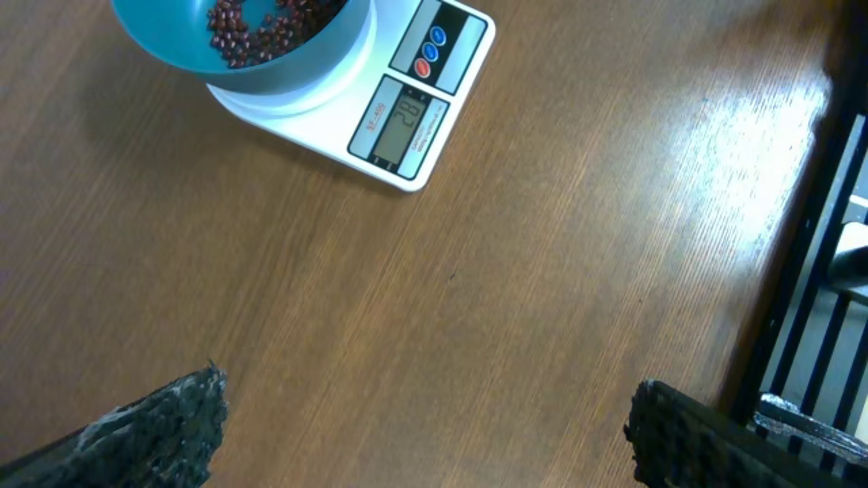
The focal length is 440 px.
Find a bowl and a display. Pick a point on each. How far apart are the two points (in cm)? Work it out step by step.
Bowl: at (164, 25), depth ~ 29.7 cm
Display: at (399, 130), depth ~ 33.0 cm
Difference across the image ~ 17.0 cm
Depth difference = 33.0 - 29.7 = 3.3 cm
Straight-line distance = sqrt(difference across the image**2 + depth difference**2) = sqrt(17.0**2 + 3.3**2) = 17.3 cm
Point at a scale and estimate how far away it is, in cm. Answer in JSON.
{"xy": [372, 115], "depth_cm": 33.0}
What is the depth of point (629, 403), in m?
0.305
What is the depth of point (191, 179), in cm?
35.6
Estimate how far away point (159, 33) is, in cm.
28.5
